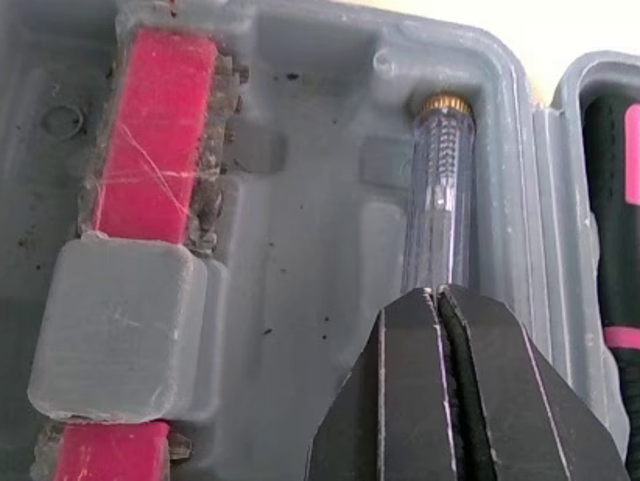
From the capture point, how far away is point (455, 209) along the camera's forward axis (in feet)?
0.407

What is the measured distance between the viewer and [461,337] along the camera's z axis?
0.242ft

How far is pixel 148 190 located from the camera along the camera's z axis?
0.377 ft

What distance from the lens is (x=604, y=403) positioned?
0.349 feet

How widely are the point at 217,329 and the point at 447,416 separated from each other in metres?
0.059

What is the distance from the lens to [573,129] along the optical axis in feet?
0.417

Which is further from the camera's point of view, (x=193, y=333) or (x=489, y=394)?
(x=193, y=333)

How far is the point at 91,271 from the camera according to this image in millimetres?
107

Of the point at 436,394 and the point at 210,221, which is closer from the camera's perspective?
the point at 436,394

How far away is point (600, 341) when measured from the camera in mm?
111

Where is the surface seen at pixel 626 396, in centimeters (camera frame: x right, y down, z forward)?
(5.9, 3.0, 11.1)

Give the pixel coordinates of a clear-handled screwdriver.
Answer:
[433,201]

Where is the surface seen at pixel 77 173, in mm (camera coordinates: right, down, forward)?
(-47, -13, 124)

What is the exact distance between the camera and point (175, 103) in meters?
0.123

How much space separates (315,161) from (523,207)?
0.146 feet

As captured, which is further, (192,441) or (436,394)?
(192,441)

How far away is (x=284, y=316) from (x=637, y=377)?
0.228 ft
